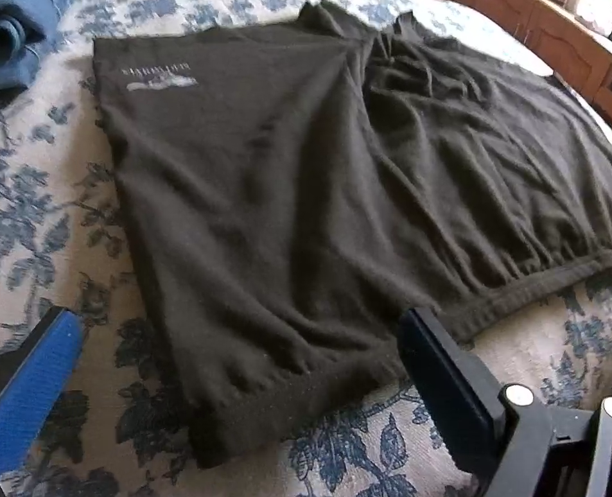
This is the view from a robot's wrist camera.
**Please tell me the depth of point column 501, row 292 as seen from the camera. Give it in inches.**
6.0 inches

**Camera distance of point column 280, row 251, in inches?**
5.6 inches

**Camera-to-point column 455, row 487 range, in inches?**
4.3 inches

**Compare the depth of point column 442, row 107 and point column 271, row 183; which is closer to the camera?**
Point column 271, row 183

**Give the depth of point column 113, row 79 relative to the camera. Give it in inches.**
7.2 inches

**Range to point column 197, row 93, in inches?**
7.5 inches

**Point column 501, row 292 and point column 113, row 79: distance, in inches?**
8.6 inches

